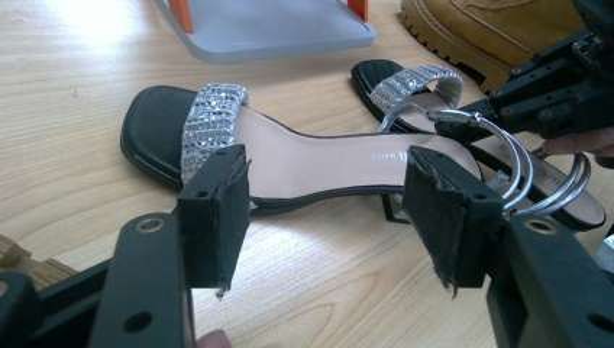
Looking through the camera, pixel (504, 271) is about 3 in away.
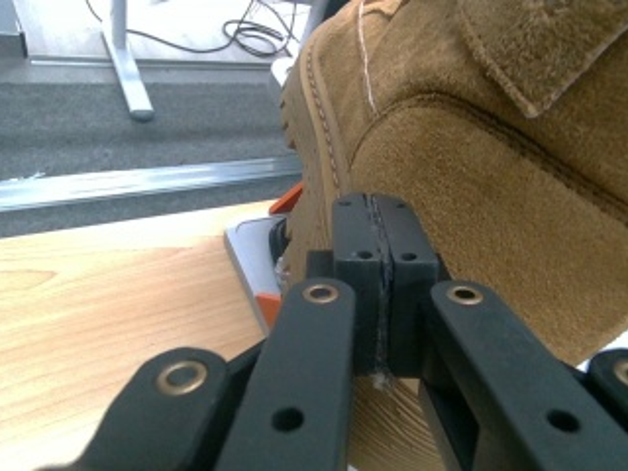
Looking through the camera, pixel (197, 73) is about 63 in away.
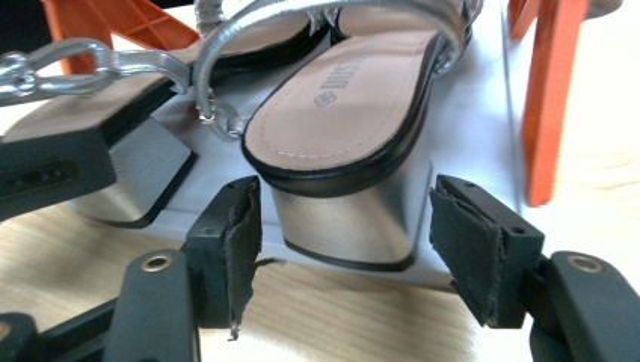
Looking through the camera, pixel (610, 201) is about 5 in away.
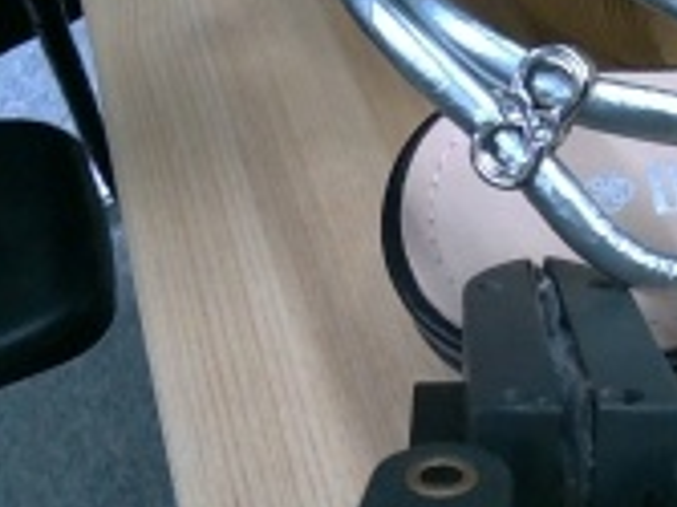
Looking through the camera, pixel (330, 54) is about 9 in away.
